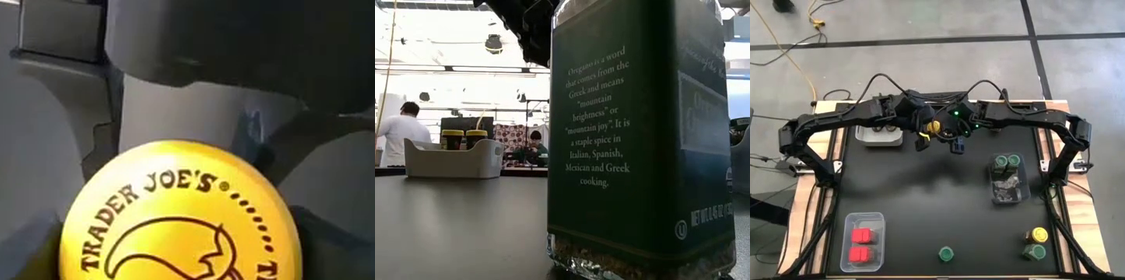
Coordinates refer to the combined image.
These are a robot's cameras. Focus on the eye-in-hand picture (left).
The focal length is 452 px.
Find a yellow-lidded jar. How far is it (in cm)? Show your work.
Location: (182, 254)
Endpoints: (60, 264), (300, 264)
Apparent size = 300 - 60 = 240 px
Physical size ≈ 4.7 cm
Distance from the camera = focal length · physical size / apparent size = 452 · 4.7 / 240 = 8.9 cm
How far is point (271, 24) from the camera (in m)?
0.066
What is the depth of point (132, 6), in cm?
7.0
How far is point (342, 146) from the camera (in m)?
0.357
